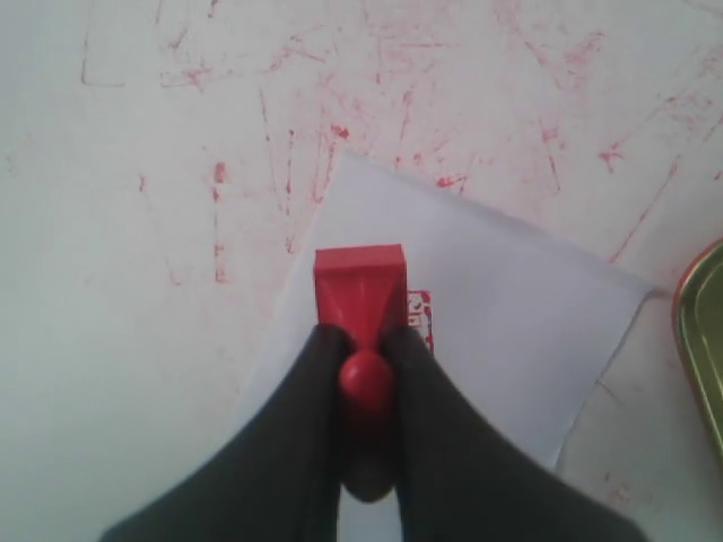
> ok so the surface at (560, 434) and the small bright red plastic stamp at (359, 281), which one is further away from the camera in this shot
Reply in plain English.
Comparing the surface at (560, 434) with the small bright red plastic stamp at (359, 281), the object at greater depth is the surface at (560, 434).
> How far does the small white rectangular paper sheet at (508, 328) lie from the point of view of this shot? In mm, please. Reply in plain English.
Along the camera's viewing axis, the small white rectangular paper sheet at (508, 328) is 177 mm out.
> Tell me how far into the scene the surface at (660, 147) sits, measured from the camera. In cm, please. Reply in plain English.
In camera coordinates, the surface at (660, 147) has a depth of 17 cm.
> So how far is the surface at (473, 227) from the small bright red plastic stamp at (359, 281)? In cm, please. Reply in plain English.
The estimated distance from the small bright red plastic stamp at (359, 281) to the surface at (473, 227) is 7 cm.
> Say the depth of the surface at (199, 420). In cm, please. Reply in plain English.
From the viewpoint of this photo, the surface at (199, 420) is 19 cm away.
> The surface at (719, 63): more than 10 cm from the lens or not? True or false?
true
